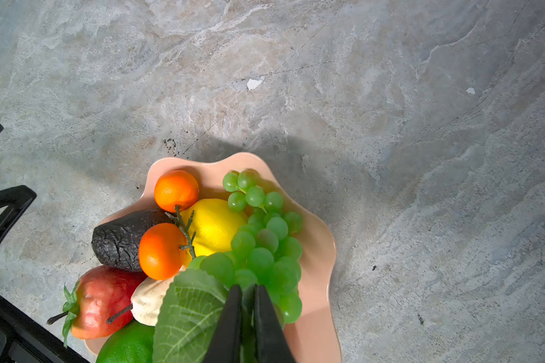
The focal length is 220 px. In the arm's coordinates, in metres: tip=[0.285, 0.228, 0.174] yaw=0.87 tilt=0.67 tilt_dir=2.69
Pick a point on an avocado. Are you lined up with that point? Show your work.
Avocado: pixel (119, 243)
Spot straight below the gripper: (271, 243)
Gap right in the image ≈ -0.129 m
Gap up in the image ≈ 0.010 m
Image right, in the arm's axes = (cos(yaw), sin(yaw)) = (cos(0.87), sin(0.87)) = (0.645, 0.764)
Image up, in the arm's axes = (-sin(yaw), cos(yaw)) = (-0.764, 0.645)
Move = gap right * image right + gap up * image up = -0.129 * (0.645, 0.764) + 0.010 * (-0.764, 0.645) = (-0.091, -0.092) m
New position = tip + move = (0.285, 0.228) + (-0.091, -0.092) = (0.194, 0.136) m
Length of the move = sqrt((-0.091)^2 + (-0.092)^2) = 0.129 m
Lined up (within 0.02 m)? 0.129 >= 0.02, so no
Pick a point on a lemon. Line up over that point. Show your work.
Lemon: pixel (216, 226)
Spot straight below the gripper: (271, 243)
Gap right in the image ≈ -0.045 m
Gap up in the image ≈ 0.024 m
Image right, in the arm's axes = (cos(yaw), sin(yaw)) = (cos(0.87), sin(0.87)) = (0.645, 0.764)
Image up, in the arm's axes = (-sin(yaw), cos(yaw)) = (-0.764, 0.645)
Move = gap right * image right + gap up * image up = -0.045 * (0.645, 0.764) + 0.024 * (-0.764, 0.645) = (-0.047, -0.019) m
New position = tip + move = (0.285, 0.228) + (-0.047, -0.019) = (0.238, 0.209) m
Length of the move = sqrt((-0.047)^2 + (-0.019)^2) = 0.051 m
Lined up already (within 0.02 m)? 0.051 >= 0.02, so no
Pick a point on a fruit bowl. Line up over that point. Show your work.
Fruit bowl: pixel (320, 249)
Spot straight below the gripper: (271, 243)
Gap right in the image ≈ 0.048 m
Gap up in the image ≈ 0.004 m
Image right, in the arm's axes = (cos(yaw), sin(yaw)) = (cos(0.87), sin(0.87)) = (0.645, 0.764)
Image up, in the arm's axes = (-sin(yaw), cos(yaw)) = (-0.764, 0.645)
Move = gap right * image right + gap up * image up = 0.048 * (0.645, 0.764) + 0.004 * (-0.764, 0.645) = (0.028, 0.039) m
New position = tip + move = (0.285, 0.228) + (0.028, 0.039) = (0.313, 0.267) m
Length of the move = sqrt(0.028^2 + 0.039^2) = 0.048 m
Lined up already (within 0.02 m)? 0.048 >= 0.02, so no
